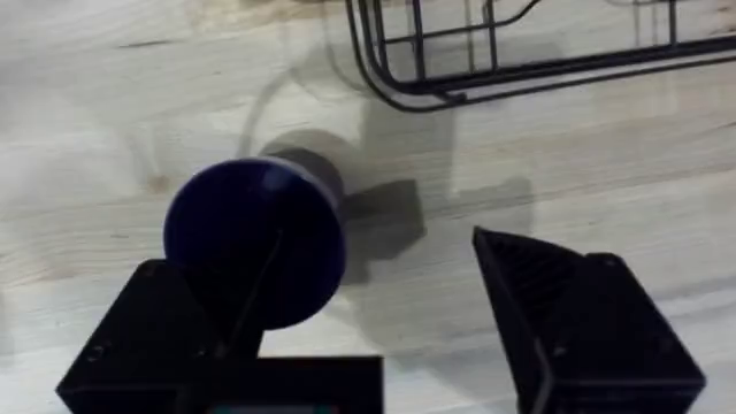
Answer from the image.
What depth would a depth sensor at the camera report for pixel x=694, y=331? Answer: 314 millimetres.
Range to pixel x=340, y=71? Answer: 263 millimetres.
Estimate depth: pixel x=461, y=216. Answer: 286 millimetres.
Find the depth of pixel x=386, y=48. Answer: 262 millimetres.
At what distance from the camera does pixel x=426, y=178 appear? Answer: 280 millimetres.
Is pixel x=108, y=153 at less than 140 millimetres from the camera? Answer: Nope.
